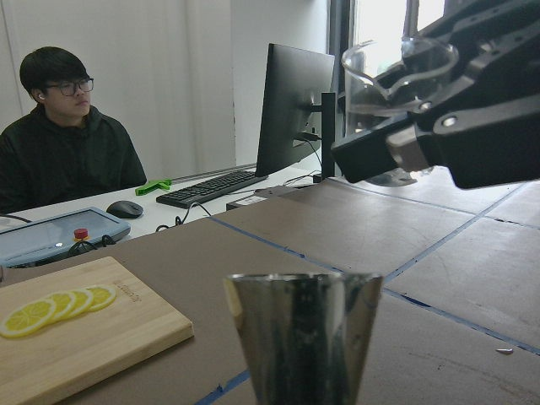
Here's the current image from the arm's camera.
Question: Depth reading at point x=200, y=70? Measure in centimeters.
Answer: 249.7 centimeters

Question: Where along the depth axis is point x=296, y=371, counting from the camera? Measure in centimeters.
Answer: 13.2 centimeters

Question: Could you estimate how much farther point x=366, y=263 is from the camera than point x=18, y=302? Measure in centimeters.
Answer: 12.9 centimeters

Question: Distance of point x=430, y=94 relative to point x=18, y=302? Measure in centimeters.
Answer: 52.0 centimeters

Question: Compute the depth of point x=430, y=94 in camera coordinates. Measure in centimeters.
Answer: 14.6 centimeters

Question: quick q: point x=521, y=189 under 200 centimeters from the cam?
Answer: yes

